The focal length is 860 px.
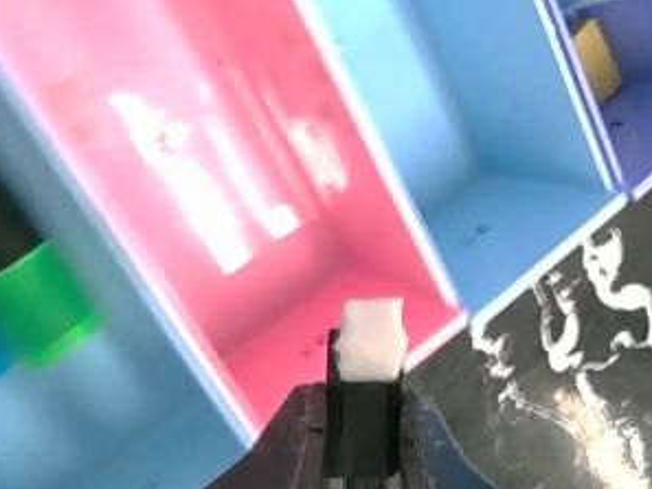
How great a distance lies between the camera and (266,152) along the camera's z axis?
0.994 feet

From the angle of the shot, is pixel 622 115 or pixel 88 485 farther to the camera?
pixel 622 115

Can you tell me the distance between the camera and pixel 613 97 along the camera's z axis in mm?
357

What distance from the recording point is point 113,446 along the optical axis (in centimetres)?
29.5

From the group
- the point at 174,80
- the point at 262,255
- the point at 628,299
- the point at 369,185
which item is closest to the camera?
the point at 369,185

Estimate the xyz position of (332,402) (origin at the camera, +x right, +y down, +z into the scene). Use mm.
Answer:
(1, 25, 133)

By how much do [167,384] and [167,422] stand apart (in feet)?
0.04

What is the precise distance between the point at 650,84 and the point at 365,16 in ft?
0.41

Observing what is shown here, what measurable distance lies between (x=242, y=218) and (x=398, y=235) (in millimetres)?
64

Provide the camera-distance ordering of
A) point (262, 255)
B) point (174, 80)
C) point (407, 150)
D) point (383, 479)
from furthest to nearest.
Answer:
1. point (407, 150)
2. point (262, 255)
3. point (174, 80)
4. point (383, 479)

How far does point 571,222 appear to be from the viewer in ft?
0.94

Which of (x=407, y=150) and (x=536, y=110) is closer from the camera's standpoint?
(x=536, y=110)

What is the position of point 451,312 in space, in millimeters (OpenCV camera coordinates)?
(39, 21, 263)

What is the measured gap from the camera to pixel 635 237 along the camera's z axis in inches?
15.72

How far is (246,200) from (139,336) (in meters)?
0.06

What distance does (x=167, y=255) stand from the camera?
29.4cm

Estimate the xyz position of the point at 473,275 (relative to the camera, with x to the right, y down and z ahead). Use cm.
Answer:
(5.0, 1.1, 28.9)

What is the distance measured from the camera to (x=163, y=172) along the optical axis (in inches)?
11.38

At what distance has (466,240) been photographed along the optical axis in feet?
1.02

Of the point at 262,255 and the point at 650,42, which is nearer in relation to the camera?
the point at 262,255

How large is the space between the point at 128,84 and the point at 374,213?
89 millimetres

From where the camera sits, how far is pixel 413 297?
0.913 feet

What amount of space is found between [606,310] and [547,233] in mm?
130
